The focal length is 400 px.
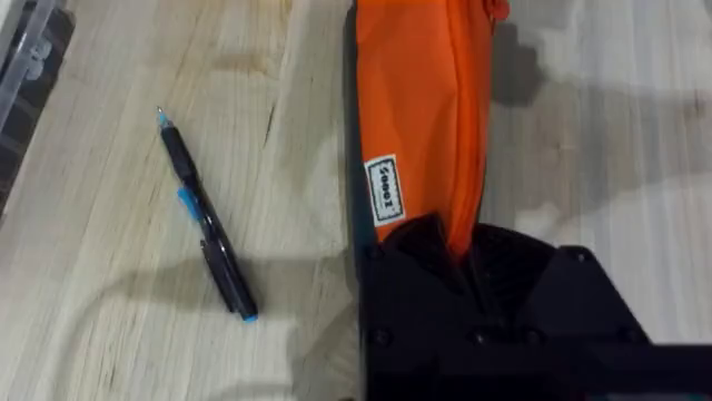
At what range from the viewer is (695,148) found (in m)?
0.322

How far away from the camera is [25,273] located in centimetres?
22.5

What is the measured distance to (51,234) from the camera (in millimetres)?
232

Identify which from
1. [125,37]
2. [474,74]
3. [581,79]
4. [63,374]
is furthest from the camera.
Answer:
[581,79]

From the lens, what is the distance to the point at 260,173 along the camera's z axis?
0.857 ft

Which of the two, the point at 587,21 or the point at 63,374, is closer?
the point at 63,374

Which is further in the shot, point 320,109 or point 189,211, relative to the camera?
point 320,109

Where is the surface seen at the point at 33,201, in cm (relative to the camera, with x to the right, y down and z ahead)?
(-18.6, -0.2, 23.6)

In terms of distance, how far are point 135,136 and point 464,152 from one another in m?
0.202

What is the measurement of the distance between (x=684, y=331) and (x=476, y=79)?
0.791 feet

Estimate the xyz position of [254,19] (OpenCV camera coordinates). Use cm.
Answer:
(-7.1, -13.3, 29.1)

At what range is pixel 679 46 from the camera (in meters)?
0.350

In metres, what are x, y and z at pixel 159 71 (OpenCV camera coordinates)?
(-0.128, -0.088, 0.269)

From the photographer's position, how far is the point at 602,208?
294 mm

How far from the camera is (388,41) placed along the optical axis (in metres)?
0.216

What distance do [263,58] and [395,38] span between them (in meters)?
0.111

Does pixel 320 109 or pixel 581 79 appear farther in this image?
pixel 581 79

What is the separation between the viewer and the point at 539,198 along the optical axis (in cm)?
28.8

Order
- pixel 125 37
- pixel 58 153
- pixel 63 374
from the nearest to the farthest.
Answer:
pixel 63 374 → pixel 58 153 → pixel 125 37

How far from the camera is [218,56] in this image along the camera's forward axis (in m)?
0.278

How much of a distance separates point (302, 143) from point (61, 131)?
14.6 centimetres

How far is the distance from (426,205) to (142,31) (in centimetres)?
22.8

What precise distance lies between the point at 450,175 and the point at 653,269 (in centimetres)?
20.6
